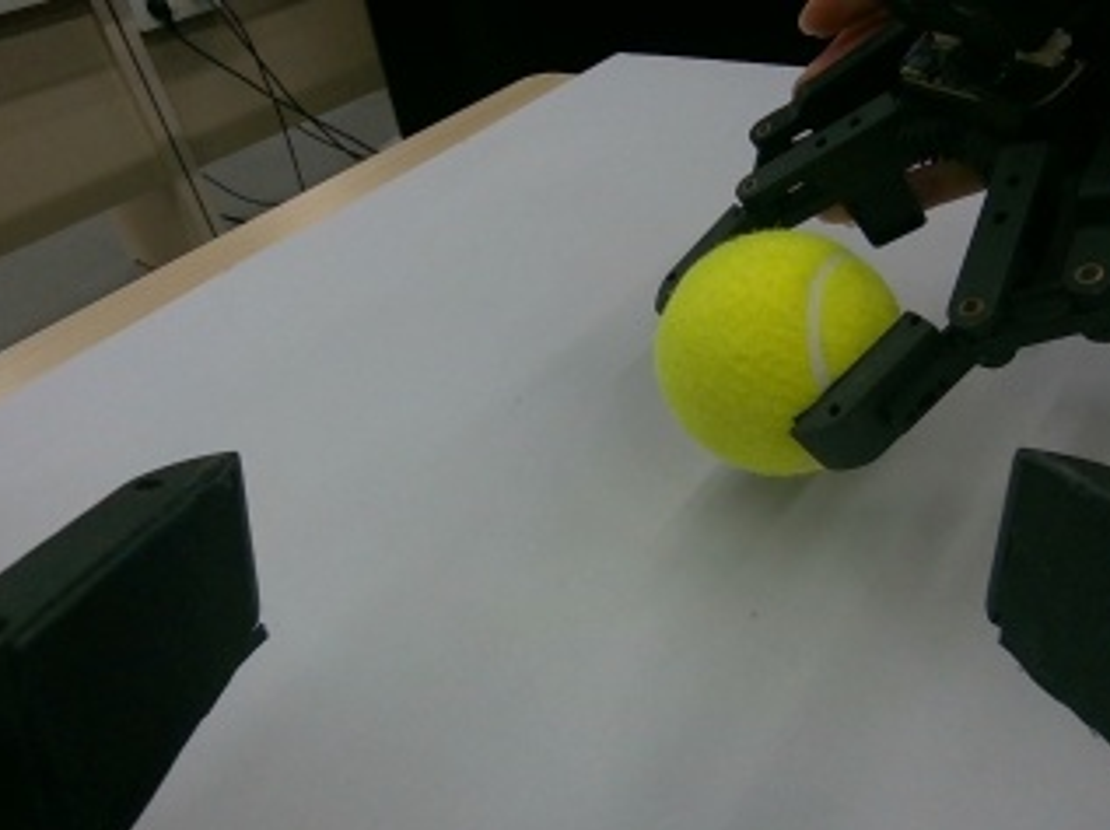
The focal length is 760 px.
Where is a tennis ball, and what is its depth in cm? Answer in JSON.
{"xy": [779, 309], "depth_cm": 19.1}
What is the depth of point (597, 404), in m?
0.312
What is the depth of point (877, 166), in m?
0.223
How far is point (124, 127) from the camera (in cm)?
109.1
